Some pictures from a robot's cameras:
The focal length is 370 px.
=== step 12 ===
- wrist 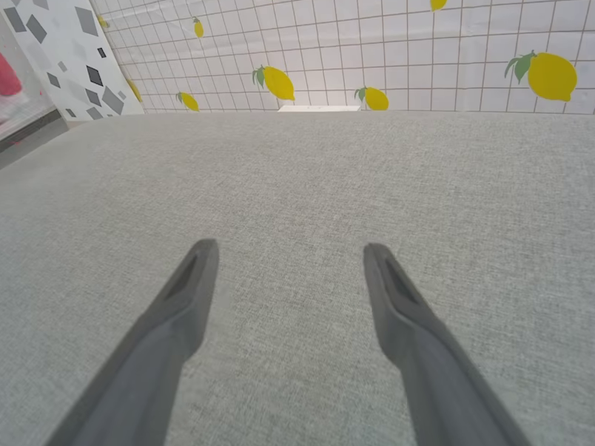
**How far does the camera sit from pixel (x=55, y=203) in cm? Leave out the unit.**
32.3

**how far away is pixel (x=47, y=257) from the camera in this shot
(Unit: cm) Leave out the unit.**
26.0

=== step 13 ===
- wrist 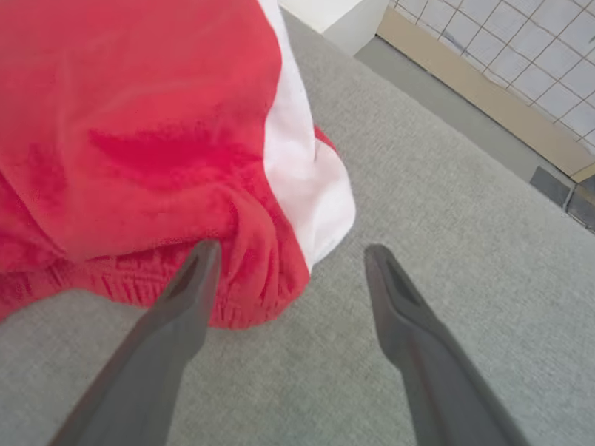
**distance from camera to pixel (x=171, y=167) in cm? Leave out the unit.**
11.8

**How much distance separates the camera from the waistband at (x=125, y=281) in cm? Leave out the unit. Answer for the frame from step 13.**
11.9

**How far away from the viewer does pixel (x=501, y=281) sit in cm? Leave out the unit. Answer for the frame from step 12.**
17.3

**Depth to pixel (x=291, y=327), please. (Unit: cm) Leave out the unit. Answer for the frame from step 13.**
14.8

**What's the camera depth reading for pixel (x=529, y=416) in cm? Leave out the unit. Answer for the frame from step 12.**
13.0

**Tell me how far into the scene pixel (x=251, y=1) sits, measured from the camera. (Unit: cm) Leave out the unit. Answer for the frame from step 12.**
83.3

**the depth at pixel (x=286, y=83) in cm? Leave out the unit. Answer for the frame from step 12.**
94.0

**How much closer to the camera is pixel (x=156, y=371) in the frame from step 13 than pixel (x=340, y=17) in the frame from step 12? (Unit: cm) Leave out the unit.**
71.1

